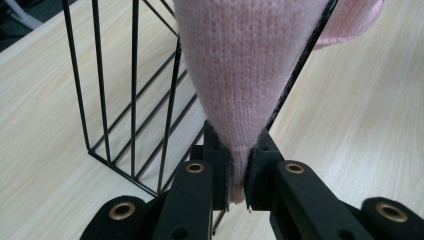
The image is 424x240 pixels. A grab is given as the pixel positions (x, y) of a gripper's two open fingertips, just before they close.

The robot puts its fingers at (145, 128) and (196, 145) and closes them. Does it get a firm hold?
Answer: Yes

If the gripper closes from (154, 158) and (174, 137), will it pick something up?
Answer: No

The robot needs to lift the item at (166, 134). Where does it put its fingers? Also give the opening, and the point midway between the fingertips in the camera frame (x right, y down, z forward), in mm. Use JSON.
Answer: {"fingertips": [[152, 142], [177, 153]], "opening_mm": 26, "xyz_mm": [-43, 25, 197]}

